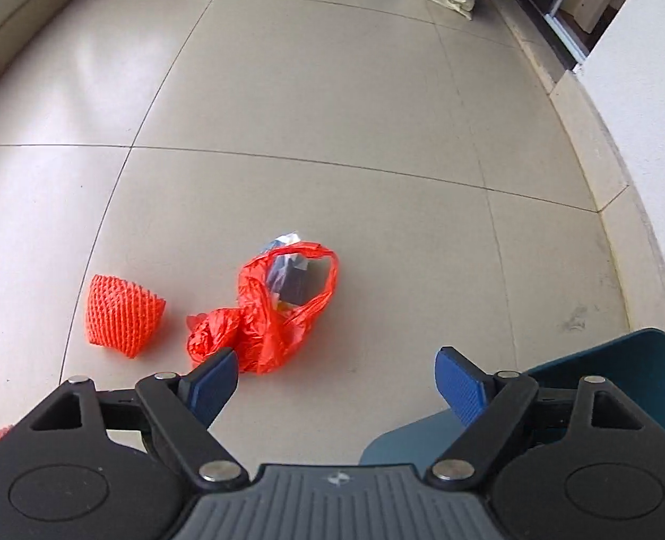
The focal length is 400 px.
the surface at <584, 496> depth (mm): 46
range to the surface at <363, 339> (mm): 471
the surface at <536, 32>/the surface at <112, 181> farther from lens: surface at <536, 32>
the surface at <200, 244> depth value (mm): 486
the surface at <389, 42> camera range (mm): 782
range to the surface at <235, 111> (mm): 603
